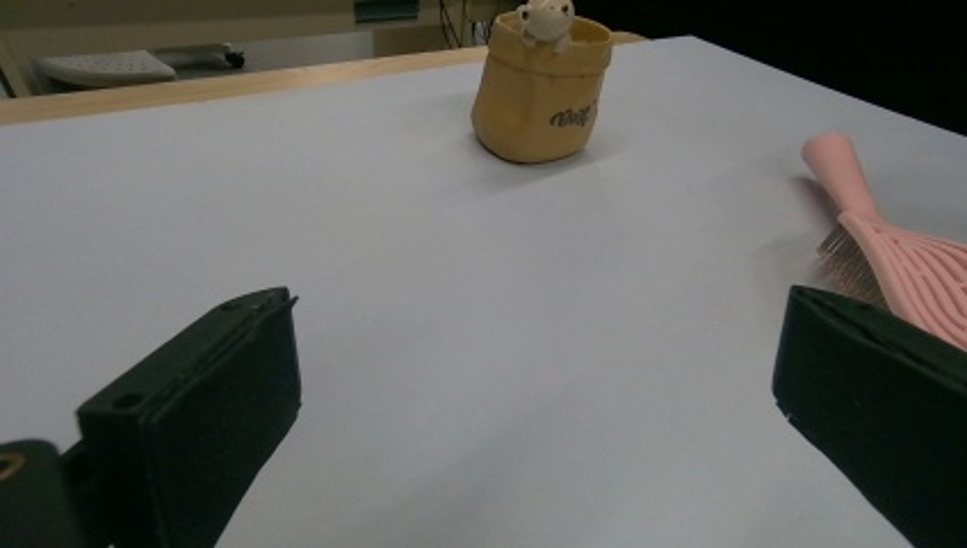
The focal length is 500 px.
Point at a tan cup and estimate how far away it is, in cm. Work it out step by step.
Position in the image: (537, 92)
Opposite edges: (482, 74), (595, 100)
Size in pixels = √((595 − 482)² + (100 − 74)²) = 116 px
True size ≈ 7.4 cm
Depth = focal length × true size ÷ size in pixels = 500 × 7.4 ÷ 116 = 31.9 cm
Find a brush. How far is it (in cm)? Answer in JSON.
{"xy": [902, 259], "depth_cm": 24.0}
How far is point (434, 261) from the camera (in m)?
0.243
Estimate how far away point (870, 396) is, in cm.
7.1
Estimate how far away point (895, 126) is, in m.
0.476
